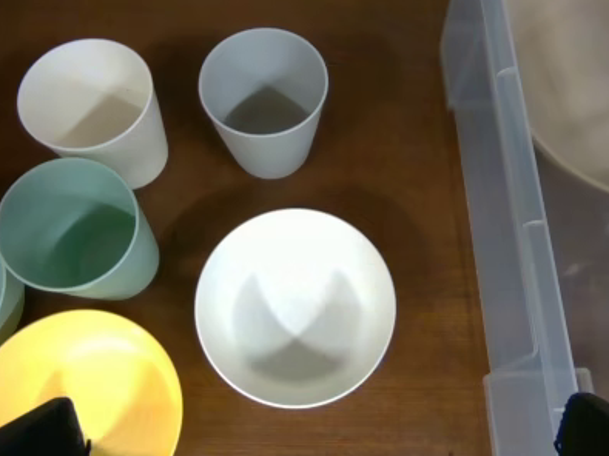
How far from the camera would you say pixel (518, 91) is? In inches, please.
Its depth is about 9.4 in.

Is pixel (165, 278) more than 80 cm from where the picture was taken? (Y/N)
N

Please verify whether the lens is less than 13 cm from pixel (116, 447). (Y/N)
N

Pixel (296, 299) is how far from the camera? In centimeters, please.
Depth: 34.5 cm.

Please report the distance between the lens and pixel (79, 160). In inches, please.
It's about 11.2 in away.

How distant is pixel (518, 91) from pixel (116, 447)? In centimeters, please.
~30.7 cm

